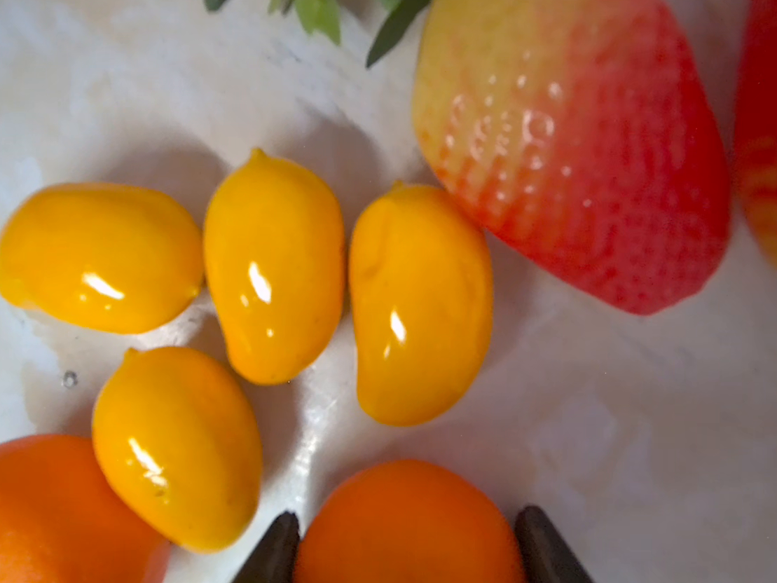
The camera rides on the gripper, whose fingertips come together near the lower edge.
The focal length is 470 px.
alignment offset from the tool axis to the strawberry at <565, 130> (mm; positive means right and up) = (+20, +76)
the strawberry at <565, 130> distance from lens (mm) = 63
